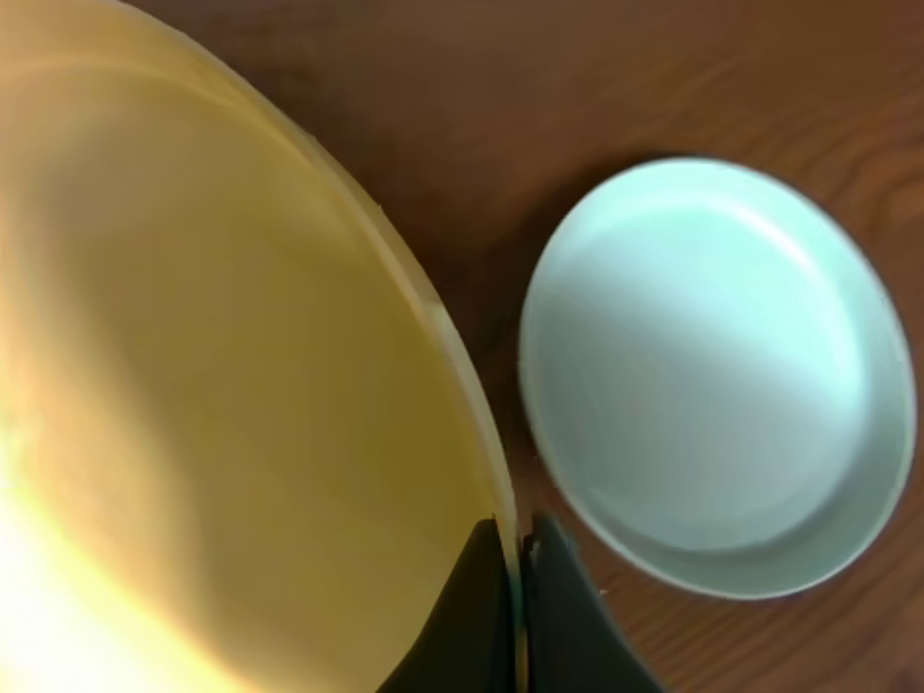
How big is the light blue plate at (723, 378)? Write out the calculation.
Real size: about 18.6 cm
Edge pixels: (615, 176), (817, 580)
Size in the image = sqrt((817 - 615)^2 + (580 - 176)^2) = 452 px
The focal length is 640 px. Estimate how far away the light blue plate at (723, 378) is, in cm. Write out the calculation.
Distance from the camera = focal length * real size / size in the image = 640 * 18.6 / 452 = 26.3 cm
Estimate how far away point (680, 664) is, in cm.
25.5
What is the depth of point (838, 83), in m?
0.37
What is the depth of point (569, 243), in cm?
27.9
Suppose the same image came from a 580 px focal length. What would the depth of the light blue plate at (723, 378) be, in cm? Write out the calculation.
Distance from the camera = focal length * real size / size in the image = 580 * 18.6 / 452 = 23.9 cm
